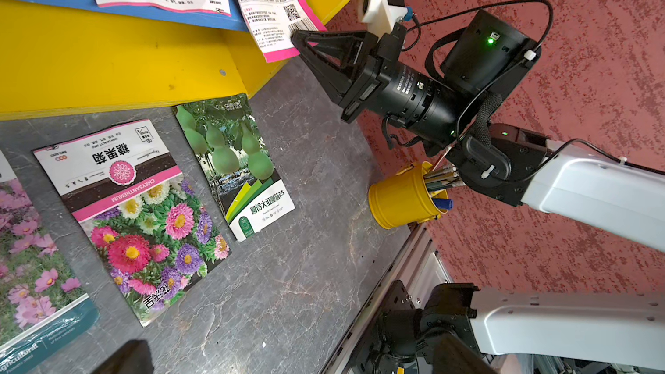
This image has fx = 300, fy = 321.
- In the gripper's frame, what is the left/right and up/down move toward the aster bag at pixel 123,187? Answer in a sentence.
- You'd move 7 inches to the left and 2 inches down.
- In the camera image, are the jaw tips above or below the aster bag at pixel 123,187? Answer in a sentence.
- In the camera image, the jaw tips are below the aster bag at pixel 123,187.
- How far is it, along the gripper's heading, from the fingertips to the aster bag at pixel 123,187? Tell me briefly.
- 8 inches in the pointing direction.
